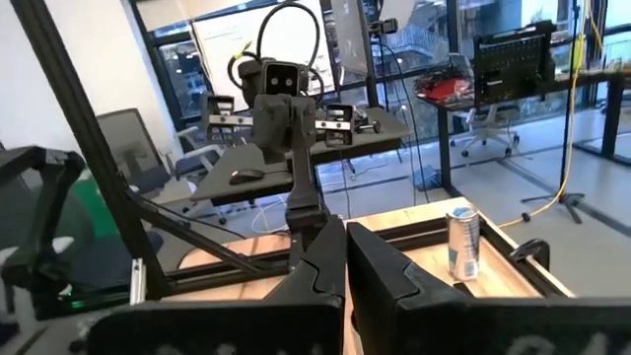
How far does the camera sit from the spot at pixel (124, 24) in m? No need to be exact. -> 3.2
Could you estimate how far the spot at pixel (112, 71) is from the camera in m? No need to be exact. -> 3.1
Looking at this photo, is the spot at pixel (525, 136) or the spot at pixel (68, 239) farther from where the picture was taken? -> spot at pixel (525, 136)
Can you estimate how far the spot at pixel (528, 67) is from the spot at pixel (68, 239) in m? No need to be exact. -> 2.7
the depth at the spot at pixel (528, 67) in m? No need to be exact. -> 2.1
